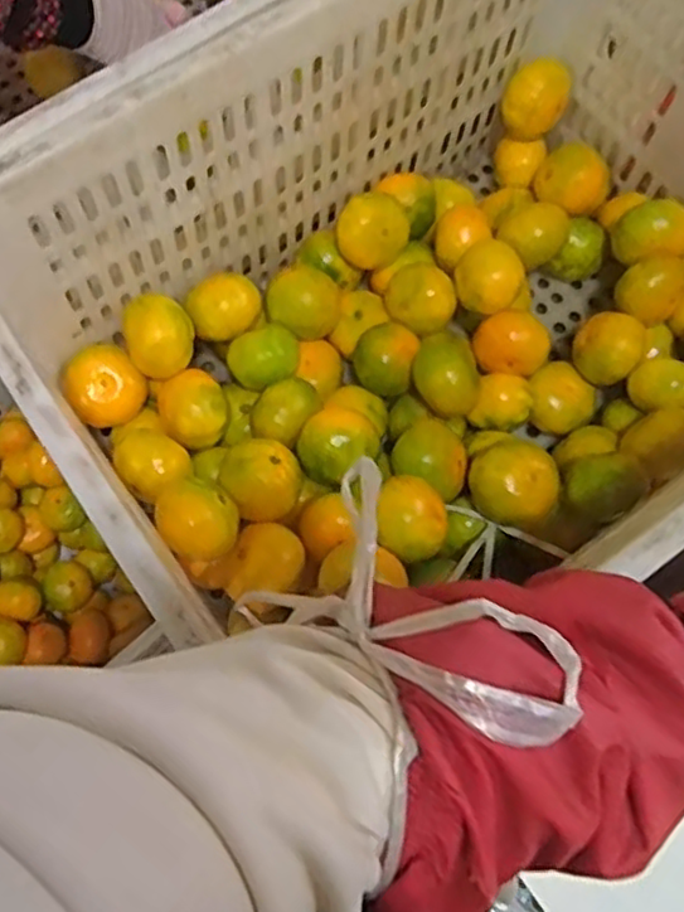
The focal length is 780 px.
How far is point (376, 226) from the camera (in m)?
0.68
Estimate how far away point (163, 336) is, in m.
0.62
